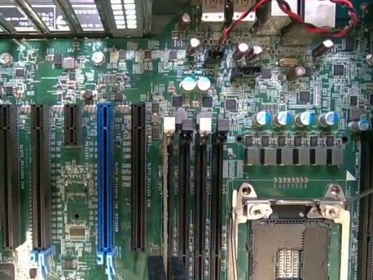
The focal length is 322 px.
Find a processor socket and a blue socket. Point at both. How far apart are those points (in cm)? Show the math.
Processor socket: pixel (290, 258), depth ≈ 20.1 cm
Blue socket: pixel (104, 180), depth ≈ 19.5 cm
Offset in the image plane ≈ 12.6 cm
Depth offset = 20.1 - 19.5 = 0.6 cm
Distance = √(offset in the image plane² + depth offset²) = √(12.6² + 0.6²) = 12.6 cm
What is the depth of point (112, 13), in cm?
16.4
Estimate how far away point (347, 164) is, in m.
0.20
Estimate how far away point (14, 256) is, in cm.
20.4
